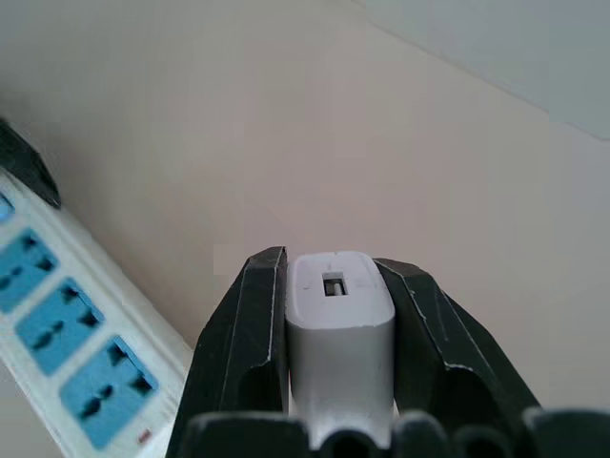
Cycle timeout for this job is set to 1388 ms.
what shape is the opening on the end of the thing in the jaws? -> a small rectangle
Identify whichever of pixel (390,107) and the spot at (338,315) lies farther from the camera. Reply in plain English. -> Pixel (390,107) is further away.
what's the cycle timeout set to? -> 1388 ms
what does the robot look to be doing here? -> The gripper is holding a small white USB adapter near a power strip, probably to plug it in or just after unplugging it.
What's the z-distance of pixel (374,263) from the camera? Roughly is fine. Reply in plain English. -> Around 9cm.
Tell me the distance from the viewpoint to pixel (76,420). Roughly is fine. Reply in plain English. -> Depth: 16cm.
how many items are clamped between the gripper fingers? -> Just one item is clamped between the fingers.
